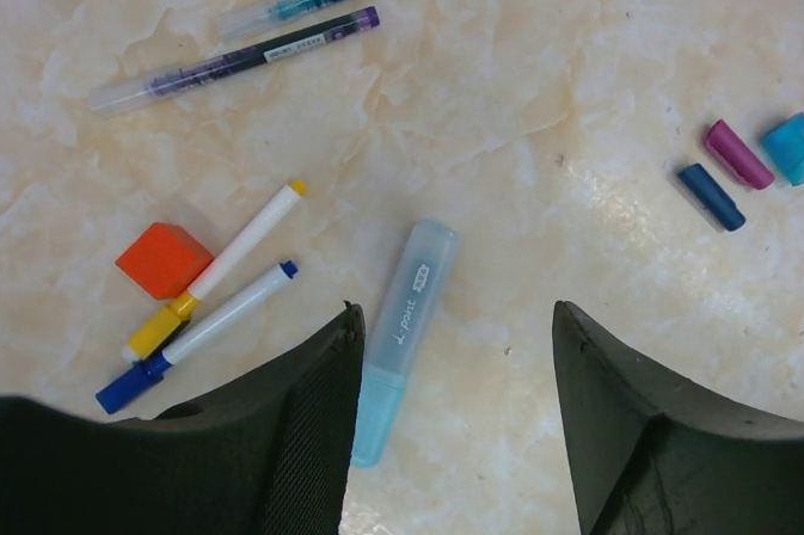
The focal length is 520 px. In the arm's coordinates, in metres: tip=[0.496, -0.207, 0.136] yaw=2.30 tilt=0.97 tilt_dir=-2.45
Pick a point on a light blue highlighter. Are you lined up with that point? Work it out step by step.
Light blue highlighter: pixel (417, 284)
Where the gripper would land if it went straight down: (450, 308)
Gap right in the image ≈ -0.016 m
Gap up in the image ≈ 0.011 m
Image right, in the arm's axes = (cos(yaw), sin(yaw)) = (cos(2.30), sin(2.30)) = (-0.666, 0.746)
Image up, in the arm's axes = (-sin(yaw), cos(yaw)) = (-0.746, -0.666)
Move = gap right · image right + gap up · image up = -0.016 · (-0.666, 0.746) + 0.011 · (-0.746, -0.666) = (0.002, -0.019) m
Target = tip + move = (0.496, -0.207) + (0.002, -0.019) = (0.498, -0.226) m
Distance to move = √(0.002² + (-0.019)²) = 0.019 m
Lined up (within 0.02 m)? 0.019 < 0.02, so yes
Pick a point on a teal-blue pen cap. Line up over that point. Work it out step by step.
Teal-blue pen cap: pixel (381, 392)
Where the gripper would land if it went straight down: (450, 308)
Gap right in the image ≈ -0.032 m
Gap up in the image ≈ -0.039 m
Image right, in the arm's axes = (cos(yaw), sin(yaw)) = (cos(2.30), sin(2.30)) = (-0.666, 0.746)
Image up, in the arm's axes = (-sin(yaw), cos(yaw)) = (-0.746, -0.666)
Move = gap right · image right + gap up · image up = -0.032 · (-0.666, 0.746) + (-0.039) · (-0.746, -0.666) = (0.050, 0.002) m
Target = tip + move = (0.496, -0.207) + (0.050, 0.002) = (0.546, -0.205) m
Distance to move = √(0.050² + 0.002²) = 0.050 m
Lined up before the move (within 0.02 m)? 0.050 ≥ 0.02, so no
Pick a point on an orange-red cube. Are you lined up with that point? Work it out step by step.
Orange-red cube: pixel (167, 259)
Where the gripper would land if it went straight down: (450, 308)
Gap right in the image ≈ -0.123 m
Gap up in the image ≈ 0.021 m
Image right, in the arm's axes = (cos(yaw), sin(yaw)) = (cos(2.30), sin(2.30)) = (-0.666, 0.746)
Image up, in the arm's axes = (-sin(yaw), cos(yaw)) = (-0.746, -0.666)
Move = gap right · image right + gap up · image up = -0.123 · (-0.666, 0.746) + 0.021 · (-0.746, -0.666) = (0.066, -0.106) m
Target = tip + move = (0.496, -0.207) + (0.066, -0.106) = (0.562, -0.313) m
Distance to move = √(0.066² + (-0.106)²) = 0.125 m
Lined up (within 0.02 m)? 0.125 ≥ 0.02, so no
